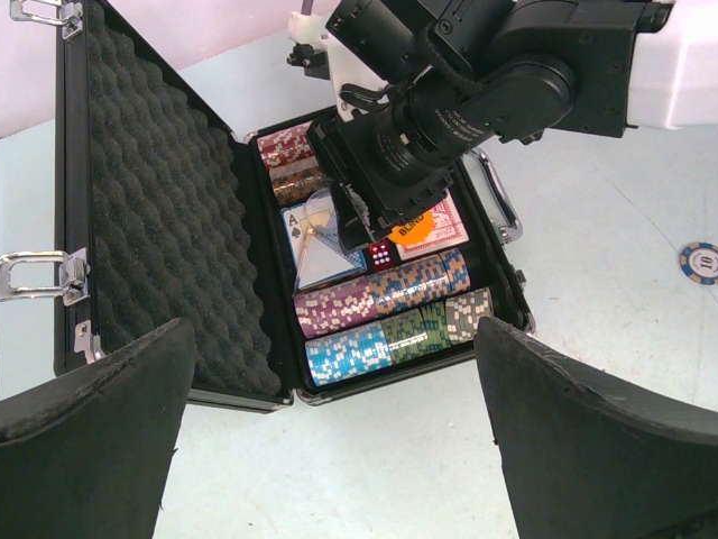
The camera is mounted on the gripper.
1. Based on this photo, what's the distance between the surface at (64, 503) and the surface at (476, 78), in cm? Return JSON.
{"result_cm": 24.5}
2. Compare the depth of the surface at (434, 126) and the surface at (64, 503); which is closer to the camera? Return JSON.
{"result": "surface at (64, 503)"}
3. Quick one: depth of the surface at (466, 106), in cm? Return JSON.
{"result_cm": 26.0}
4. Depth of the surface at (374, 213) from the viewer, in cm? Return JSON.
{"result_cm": 36.9}
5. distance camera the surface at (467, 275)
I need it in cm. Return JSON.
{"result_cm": 41.9}
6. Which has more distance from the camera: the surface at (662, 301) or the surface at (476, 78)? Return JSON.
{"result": "surface at (662, 301)"}
